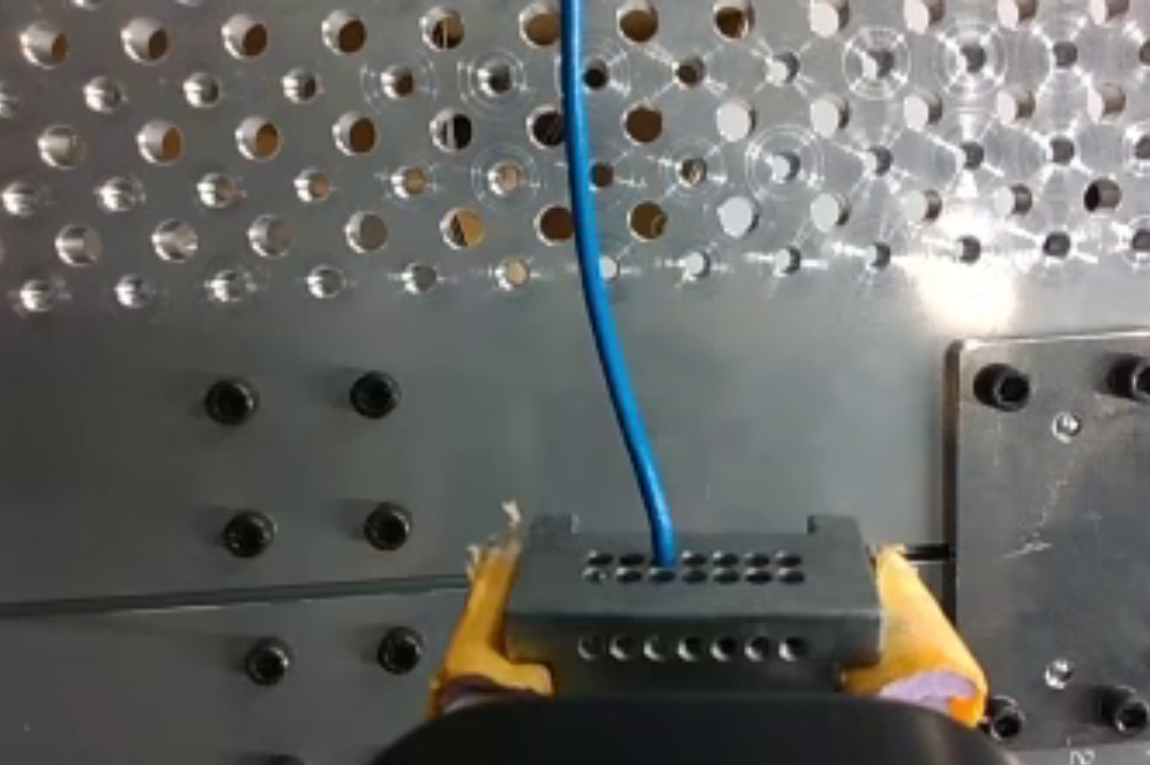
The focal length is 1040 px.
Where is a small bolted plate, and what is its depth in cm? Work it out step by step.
Position in the image: (1061, 534)
Opposite edges: (1059, 337), (1059, 745)
Span in pixels = 745 − 337 = 408 px
True span ≈ 10.0 cm
Depth = focal length × true span / span in pixels = 1040 × 10.0 / 408 = 25.5 cm
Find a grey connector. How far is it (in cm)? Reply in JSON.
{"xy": [694, 586], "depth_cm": 11.6}
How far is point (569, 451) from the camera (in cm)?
23.7
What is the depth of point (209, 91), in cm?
21.7
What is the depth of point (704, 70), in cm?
22.1
